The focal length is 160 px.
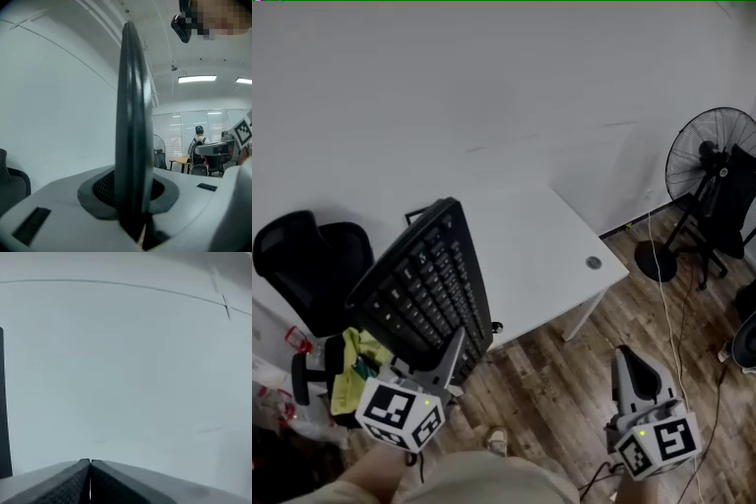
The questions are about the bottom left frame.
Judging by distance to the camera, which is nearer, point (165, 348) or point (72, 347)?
point (72, 347)

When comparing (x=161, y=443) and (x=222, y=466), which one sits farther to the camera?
(x=222, y=466)

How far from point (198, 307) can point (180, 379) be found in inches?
26.41

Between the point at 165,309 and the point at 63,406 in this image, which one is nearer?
the point at 63,406

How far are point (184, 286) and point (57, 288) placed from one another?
104.0cm

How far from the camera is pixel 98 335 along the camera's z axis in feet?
3.204

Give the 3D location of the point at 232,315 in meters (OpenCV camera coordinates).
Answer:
(1.038, -0.596, 1.457)

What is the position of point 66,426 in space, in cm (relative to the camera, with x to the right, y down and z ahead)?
(-31.5, 26.6, 81.6)

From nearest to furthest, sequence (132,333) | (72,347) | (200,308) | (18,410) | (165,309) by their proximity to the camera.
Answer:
(18,410) → (72,347) → (132,333) → (165,309) → (200,308)

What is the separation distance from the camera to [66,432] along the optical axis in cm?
81.0

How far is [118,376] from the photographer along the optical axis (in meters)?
0.968

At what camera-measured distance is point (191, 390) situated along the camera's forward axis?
1.129 m

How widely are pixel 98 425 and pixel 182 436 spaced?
1.837ft

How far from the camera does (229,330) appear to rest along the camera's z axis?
4.581ft

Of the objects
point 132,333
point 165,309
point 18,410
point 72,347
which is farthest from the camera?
point 165,309

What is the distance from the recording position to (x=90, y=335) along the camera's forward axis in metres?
0.958

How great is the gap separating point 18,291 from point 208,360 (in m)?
1.441

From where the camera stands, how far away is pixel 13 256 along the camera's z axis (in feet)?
2.925

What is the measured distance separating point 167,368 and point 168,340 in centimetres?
20.3

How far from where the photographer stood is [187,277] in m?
1.369

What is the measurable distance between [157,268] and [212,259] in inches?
35.86

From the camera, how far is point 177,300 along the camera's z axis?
1248 millimetres

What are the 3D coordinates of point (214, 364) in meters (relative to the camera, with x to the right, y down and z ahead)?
(0.695, -0.110, 1.248)
